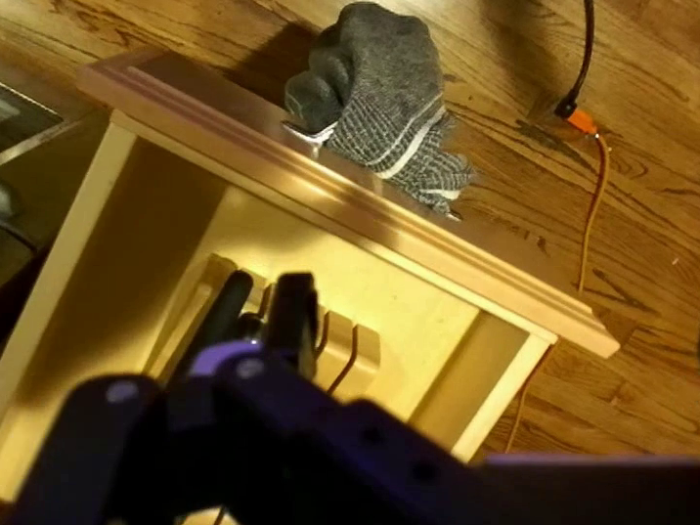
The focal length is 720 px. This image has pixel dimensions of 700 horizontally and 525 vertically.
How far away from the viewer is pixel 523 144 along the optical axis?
4.132 ft

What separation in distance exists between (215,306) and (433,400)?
0.189 m

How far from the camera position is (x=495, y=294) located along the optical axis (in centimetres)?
41.1

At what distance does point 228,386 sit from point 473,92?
3.857ft

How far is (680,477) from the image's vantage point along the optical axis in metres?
0.093

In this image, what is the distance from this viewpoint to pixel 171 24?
1.160 meters

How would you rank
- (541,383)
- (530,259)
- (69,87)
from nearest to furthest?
(530,259) → (69,87) → (541,383)

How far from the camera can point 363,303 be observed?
513 mm

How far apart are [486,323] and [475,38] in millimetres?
812

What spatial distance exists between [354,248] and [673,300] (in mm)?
1090

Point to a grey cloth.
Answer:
(382,86)

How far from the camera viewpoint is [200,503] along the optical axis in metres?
0.119

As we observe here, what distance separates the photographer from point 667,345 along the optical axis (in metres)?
1.420

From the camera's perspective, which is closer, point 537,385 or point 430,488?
point 430,488

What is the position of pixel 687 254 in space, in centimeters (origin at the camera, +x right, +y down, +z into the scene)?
(64.7, -1.5, 134.9)

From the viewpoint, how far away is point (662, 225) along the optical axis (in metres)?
1.325

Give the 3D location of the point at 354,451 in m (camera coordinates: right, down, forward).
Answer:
(0.001, 0.023, 0.090)

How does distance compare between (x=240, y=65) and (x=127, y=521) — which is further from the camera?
(x=240, y=65)
